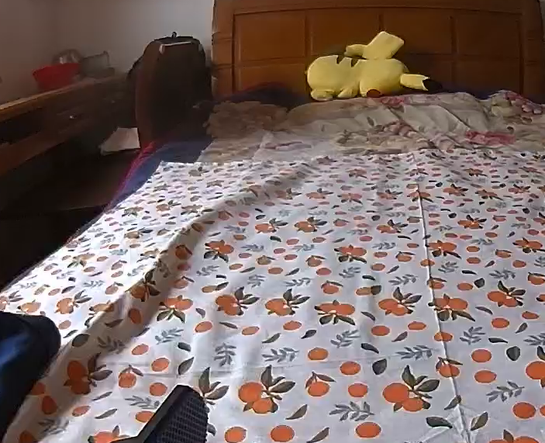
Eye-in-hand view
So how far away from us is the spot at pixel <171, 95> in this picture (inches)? approx. 62.2 inches
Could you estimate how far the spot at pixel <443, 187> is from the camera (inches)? approx. 37.4 inches
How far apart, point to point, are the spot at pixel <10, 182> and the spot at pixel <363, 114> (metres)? approx. 1.253 metres
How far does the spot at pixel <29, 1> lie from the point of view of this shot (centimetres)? approx. 191.7 centimetres
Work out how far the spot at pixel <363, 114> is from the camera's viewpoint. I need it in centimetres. approx. 168.9 centimetres
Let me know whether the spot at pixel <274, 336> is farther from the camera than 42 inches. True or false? false
